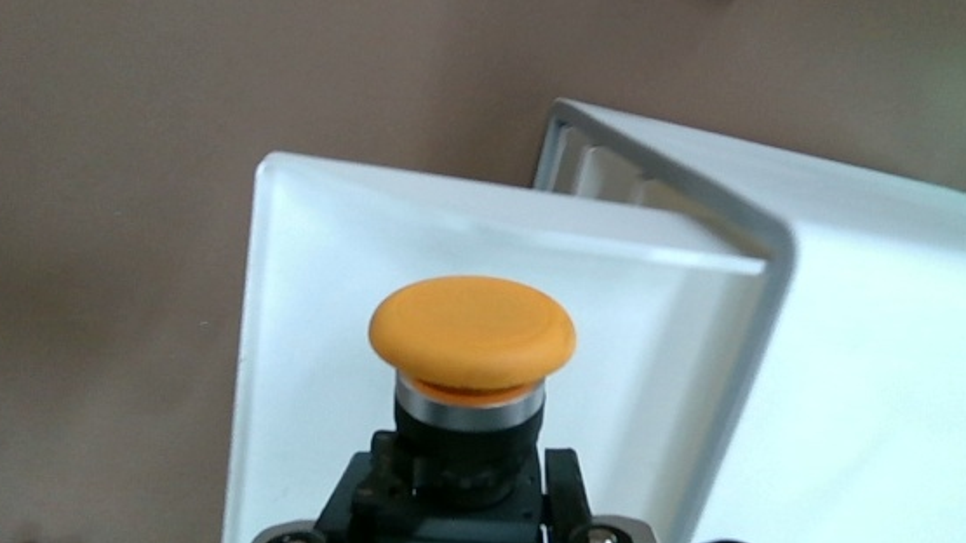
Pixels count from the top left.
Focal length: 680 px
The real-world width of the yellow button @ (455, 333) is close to 0.04 meters.
